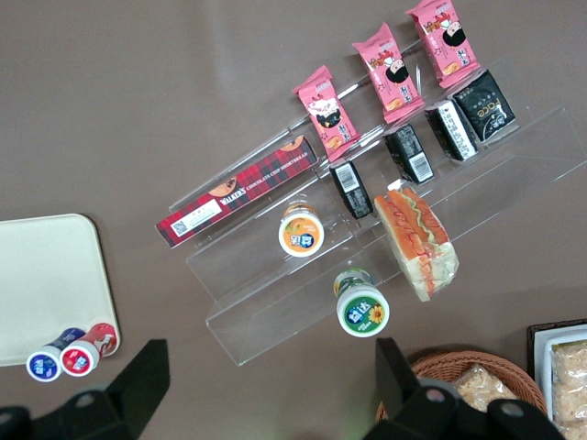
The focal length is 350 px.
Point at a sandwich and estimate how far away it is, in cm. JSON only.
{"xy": [423, 247], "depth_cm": 34.9}
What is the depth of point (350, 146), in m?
0.516
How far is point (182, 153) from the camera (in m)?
0.578
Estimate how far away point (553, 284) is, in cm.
61.0
